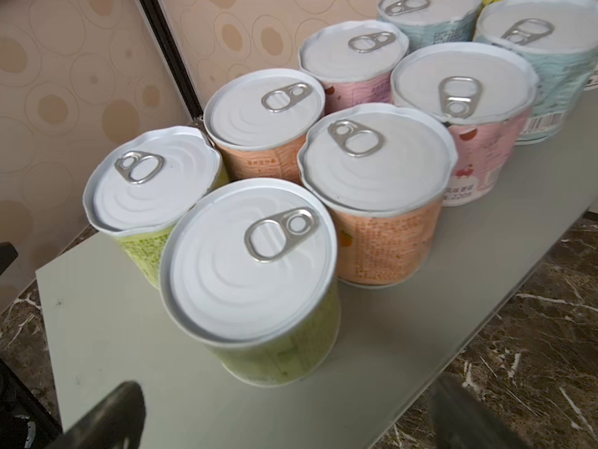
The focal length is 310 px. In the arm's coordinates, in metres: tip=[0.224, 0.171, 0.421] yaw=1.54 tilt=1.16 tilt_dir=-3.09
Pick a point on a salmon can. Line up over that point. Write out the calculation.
Salmon can: pixel (248, 261)
Spot straight below the gripper: (307, 427)
Error right in the image ≈ -0.015 m
Error up in the image ≈ 0.046 m
Image right, in the arm's axes = (cos(yaw), sin(yaw)) = (cos(1.54), sin(1.54)) = (0.031, 1.000)
Image up, in the arm's axes = (-sin(yaw), cos(yaw)) = (-1.000, 0.031)
Move = error right * image right + error up * image up = -0.015 * (0.031, 1.000) + 0.046 * (-1.000, 0.031) = (-0.046, -0.014) m
Goal = tip + move = (0.224, 0.171) + (-0.046, -0.014) = (0.178, 0.157) m
Length of the move = sqrt((-0.046)^2 + (-0.014)^2) = 0.048 m
Lined up already (within 0.02 m)? 0.048 >= 0.02, so no
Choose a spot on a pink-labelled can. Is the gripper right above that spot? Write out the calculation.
Pink-labelled can: pixel (470, 84)
Spot straight below the gripper: (307, 427)
Error right in the image ≈ 0.104 m
Error up in the image ≈ 0.140 m
Image right, in the arm's axes = (cos(yaw), sin(yaw)) = (cos(1.54), sin(1.54)) = (0.031, 1.000)
Image up, in the arm's axes = (-sin(yaw), cos(yaw)) = (-1.000, 0.031)
Move = error right * image right + error up * image up = 0.104 * (0.031, 1.000) + 0.140 * (-1.000, 0.031) = (-0.137, 0.108) m
Goal = tip + move = (0.224, 0.171) + (-0.137, 0.108) = (0.087, 0.279) m
Length of the move = sqrt((-0.137)^2 + 0.108^2) = 0.174 m
Lined up (within 0.02 m)? 0.174 >= 0.02, so no
